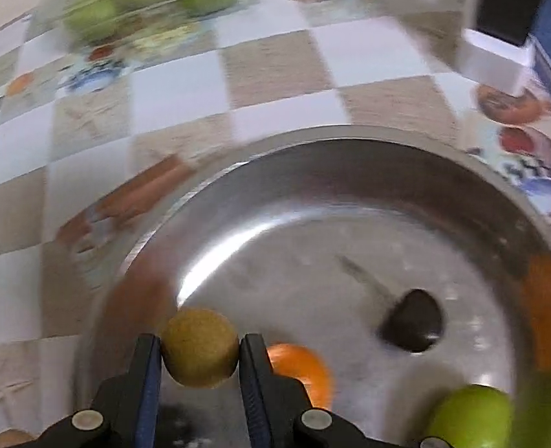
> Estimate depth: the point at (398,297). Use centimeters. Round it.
18 cm
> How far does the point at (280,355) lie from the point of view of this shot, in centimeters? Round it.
16 cm
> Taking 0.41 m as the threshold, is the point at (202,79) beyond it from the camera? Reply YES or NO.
NO
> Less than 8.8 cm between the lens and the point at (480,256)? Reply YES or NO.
NO
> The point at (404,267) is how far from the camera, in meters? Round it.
0.19 m
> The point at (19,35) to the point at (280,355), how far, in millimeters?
427 mm
